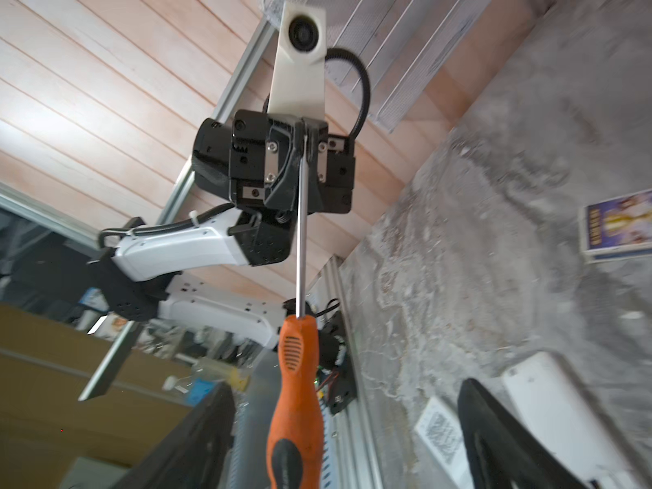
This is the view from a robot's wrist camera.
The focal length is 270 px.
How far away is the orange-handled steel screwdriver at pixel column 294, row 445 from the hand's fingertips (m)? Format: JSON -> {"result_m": 0.063}
